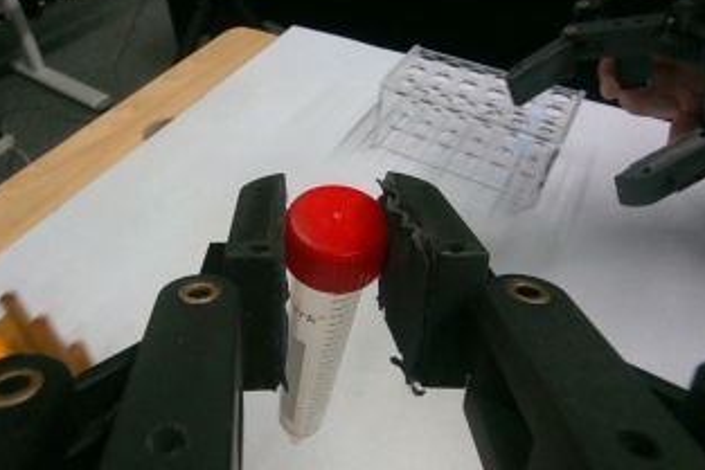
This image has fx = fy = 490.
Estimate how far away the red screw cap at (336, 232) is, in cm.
10.0
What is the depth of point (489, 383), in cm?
7.0
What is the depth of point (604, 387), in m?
0.053
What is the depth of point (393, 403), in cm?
30.0
